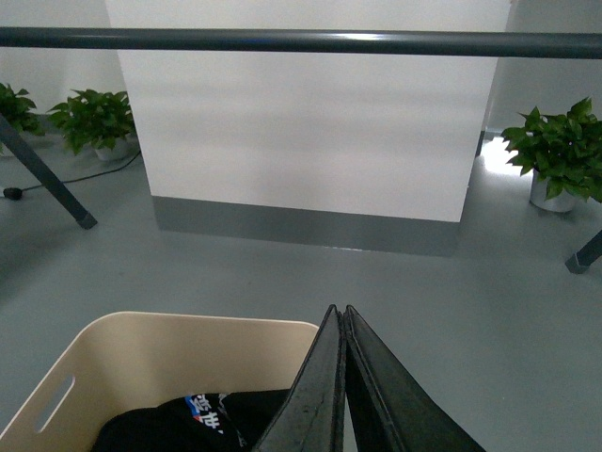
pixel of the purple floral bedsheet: Not found.
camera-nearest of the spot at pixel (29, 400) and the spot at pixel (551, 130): The spot at pixel (29, 400).
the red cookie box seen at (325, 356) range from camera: Not in this picture.
